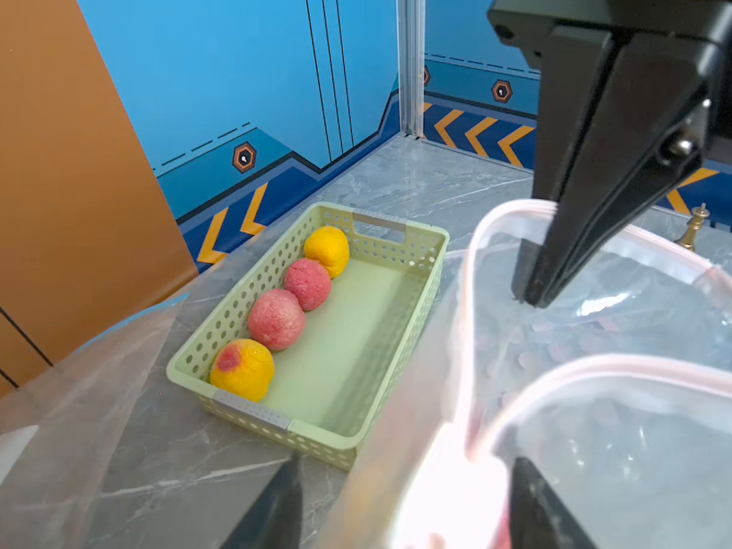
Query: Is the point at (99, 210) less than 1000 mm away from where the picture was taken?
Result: yep
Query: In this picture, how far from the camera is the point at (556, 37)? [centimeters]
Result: approximately 11.3 cm
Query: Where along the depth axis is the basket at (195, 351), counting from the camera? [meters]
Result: approximately 0.442 m
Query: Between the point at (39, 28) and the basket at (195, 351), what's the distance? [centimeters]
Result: approximately 32.9 cm
